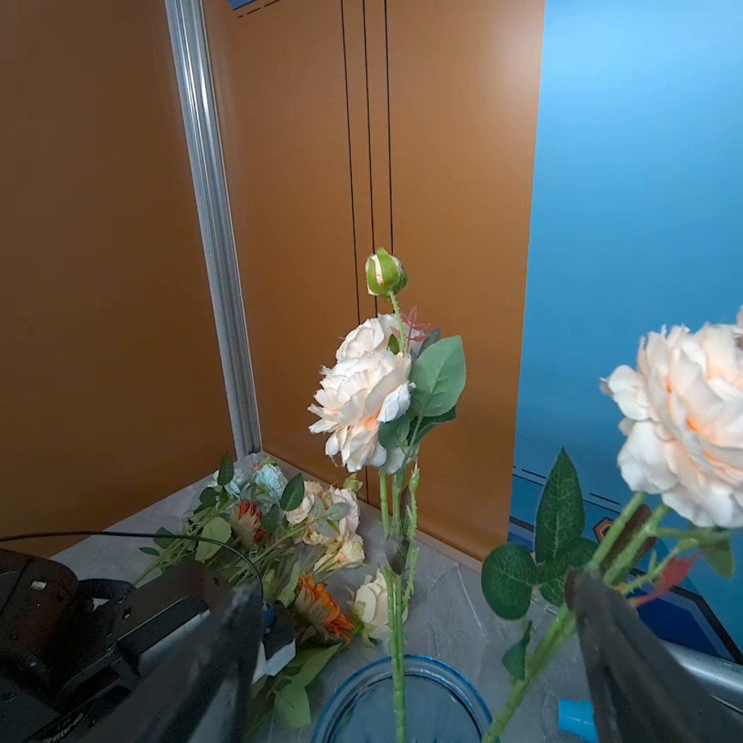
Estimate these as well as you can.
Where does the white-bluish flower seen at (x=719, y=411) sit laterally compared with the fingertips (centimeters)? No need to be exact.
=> right 11
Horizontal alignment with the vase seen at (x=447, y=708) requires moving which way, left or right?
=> right
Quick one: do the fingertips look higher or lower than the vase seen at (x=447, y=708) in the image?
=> higher
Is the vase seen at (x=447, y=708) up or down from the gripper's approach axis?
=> down
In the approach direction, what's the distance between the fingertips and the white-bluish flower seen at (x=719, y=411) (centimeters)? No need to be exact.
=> 6
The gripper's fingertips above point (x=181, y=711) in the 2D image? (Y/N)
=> Y
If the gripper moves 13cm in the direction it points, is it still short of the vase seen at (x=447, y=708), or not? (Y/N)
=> N
